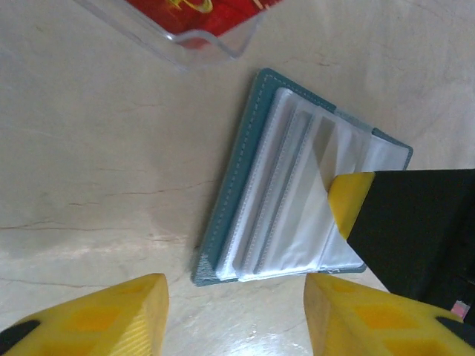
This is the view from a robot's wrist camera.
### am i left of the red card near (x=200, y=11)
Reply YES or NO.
NO

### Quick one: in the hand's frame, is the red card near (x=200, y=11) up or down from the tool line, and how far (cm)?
up by 7.9 cm

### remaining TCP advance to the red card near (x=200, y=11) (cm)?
approximately 3.0 cm

